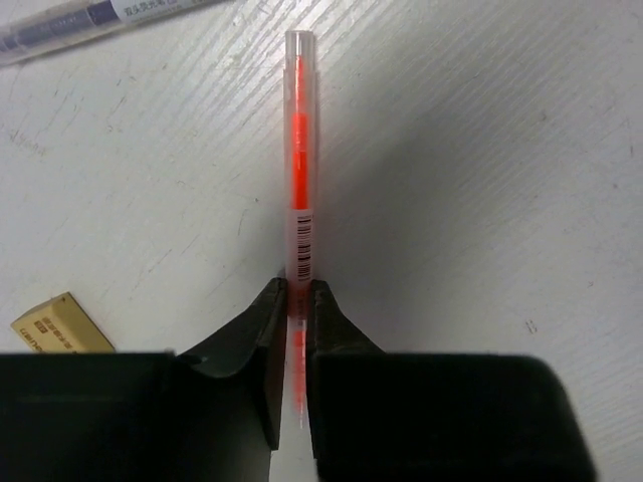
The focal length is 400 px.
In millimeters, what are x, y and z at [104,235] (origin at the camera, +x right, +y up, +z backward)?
(-79, 4, -149)

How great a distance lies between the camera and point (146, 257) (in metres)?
0.151

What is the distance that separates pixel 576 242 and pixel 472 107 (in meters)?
0.061

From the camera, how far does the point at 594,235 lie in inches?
5.26

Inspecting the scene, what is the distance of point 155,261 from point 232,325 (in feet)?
0.228

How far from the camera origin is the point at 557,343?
0.500ft

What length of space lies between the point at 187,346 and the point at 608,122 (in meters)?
0.172

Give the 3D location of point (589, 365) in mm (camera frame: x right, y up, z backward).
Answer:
(109, -48, -155)

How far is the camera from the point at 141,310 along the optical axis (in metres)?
0.161

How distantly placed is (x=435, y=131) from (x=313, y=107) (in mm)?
39

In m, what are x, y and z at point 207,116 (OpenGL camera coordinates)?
(-0.035, 0.042, -0.128)

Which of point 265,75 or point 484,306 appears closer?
point 265,75

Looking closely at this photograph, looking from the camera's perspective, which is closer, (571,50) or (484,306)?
(571,50)

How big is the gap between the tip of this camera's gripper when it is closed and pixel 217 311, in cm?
3.6

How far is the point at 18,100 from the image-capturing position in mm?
131

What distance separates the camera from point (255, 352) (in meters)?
0.080

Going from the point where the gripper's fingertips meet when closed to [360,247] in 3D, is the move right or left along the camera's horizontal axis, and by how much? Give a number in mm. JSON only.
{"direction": "right", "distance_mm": 22}

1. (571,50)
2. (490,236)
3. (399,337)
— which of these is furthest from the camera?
(399,337)

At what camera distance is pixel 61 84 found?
127 millimetres

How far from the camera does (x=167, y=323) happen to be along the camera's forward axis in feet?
0.535

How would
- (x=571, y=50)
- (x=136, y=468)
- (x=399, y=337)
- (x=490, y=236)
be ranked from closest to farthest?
(x=136, y=468)
(x=571, y=50)
(x=490, y=236)
(x=399, y=337)

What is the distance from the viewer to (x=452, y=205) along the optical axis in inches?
5.25

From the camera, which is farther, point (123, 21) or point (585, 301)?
point (585, 301)

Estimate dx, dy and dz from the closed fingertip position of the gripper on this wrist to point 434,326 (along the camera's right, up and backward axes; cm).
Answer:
(5.2, -1.5, -0.4)

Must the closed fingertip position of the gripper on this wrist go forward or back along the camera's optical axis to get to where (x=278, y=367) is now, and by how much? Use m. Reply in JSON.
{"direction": "back", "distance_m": 0.029}

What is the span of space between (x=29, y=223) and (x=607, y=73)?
7.95 inches

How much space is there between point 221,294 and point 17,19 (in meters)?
0.110
